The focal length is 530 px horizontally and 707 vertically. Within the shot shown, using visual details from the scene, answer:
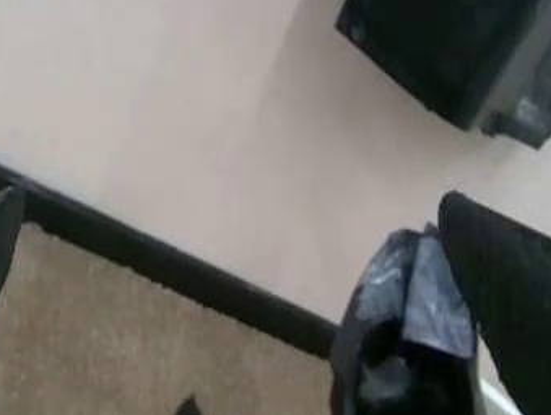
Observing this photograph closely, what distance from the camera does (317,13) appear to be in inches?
19.83

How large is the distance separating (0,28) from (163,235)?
0.844 feet

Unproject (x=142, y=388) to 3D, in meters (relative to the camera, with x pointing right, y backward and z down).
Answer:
(-0.152, -0.581, 0.155)

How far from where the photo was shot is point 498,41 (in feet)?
1.34

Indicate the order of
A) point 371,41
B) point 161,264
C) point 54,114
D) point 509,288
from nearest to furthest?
1. point 509,288
2. point 371,41
3. point 54,114
4. point 161,264

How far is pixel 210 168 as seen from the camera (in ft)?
1.92

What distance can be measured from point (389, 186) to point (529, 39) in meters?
0.22

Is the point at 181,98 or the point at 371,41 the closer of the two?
the point at 371,41

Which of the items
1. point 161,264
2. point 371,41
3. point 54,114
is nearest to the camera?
point 371,41

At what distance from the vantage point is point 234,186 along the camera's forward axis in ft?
1.97

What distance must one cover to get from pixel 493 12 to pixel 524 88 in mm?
108

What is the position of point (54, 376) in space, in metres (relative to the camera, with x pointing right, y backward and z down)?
(-0.234, -0.526, 0.135)

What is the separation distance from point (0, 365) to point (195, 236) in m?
0.25

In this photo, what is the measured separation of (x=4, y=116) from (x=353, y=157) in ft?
1.25

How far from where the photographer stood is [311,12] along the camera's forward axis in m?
0.50

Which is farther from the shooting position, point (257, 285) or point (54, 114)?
point (257, 285)

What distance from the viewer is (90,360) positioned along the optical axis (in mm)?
559

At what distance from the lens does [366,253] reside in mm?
673

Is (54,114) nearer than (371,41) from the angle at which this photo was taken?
No

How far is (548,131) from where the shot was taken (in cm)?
55.1

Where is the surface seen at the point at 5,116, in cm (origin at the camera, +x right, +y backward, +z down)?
(-28.9, -52.4, -7.3)

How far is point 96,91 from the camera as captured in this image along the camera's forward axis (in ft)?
1.71

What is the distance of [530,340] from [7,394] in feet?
1.67
